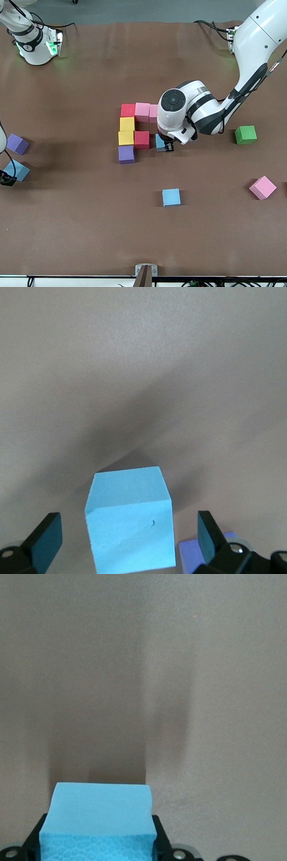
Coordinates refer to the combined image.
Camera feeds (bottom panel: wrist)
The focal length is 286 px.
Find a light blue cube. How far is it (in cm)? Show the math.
Location: (95, 846)
Edge pixels: (39, 844), (156, 844)
Size in pixels = 156 − 39 = 117 px
Physical size ≈ 5.2 cm
Distance from the camera = focal length × physical size / size in pixels = 286 × 5.2 / 117 = 12.7 cm
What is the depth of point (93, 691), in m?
0.186
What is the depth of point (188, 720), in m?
0.186
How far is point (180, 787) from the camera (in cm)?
19.3
